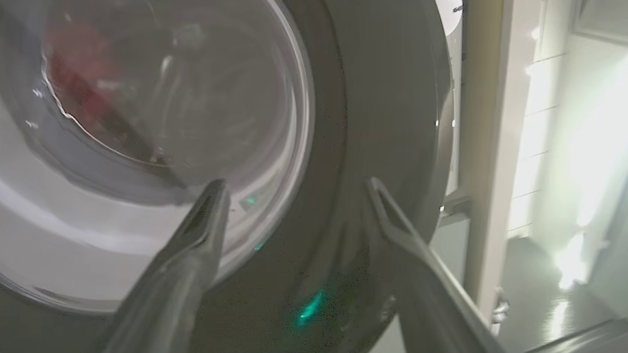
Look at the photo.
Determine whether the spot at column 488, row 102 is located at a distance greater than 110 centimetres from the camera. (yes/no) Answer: no
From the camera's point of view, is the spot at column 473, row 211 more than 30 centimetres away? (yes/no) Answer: yes
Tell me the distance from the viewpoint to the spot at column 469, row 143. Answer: The camera is 52.5 centimetres from the spot at column 469, row 143.
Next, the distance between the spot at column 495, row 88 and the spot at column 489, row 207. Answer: Around 21.1 centimetres, point to point.
